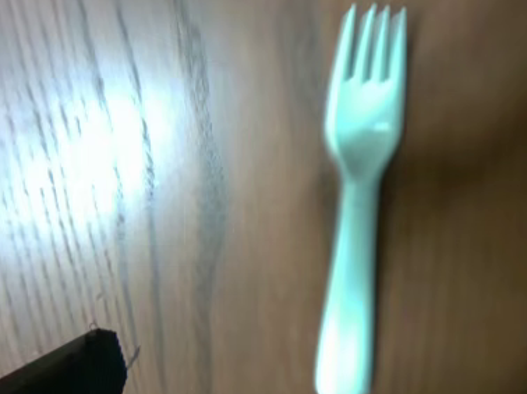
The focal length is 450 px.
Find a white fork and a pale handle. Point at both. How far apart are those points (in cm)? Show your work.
White fork: at (365, 92), depth: about 16.1 cm
Pale handle: at (343, 364), depth: about 19.4 cm
Difference across the image: about 10.9 cm
Depth difference = 19.4 - 16.1 = 3.3 cm
Total distance = sqrt(difference across the image^2 + depth difference^2) = sqrt(10.9^2 + 3.3^2) = 11.4 cm
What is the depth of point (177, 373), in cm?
20.2
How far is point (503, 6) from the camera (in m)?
0.157
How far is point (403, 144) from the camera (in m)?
0.172
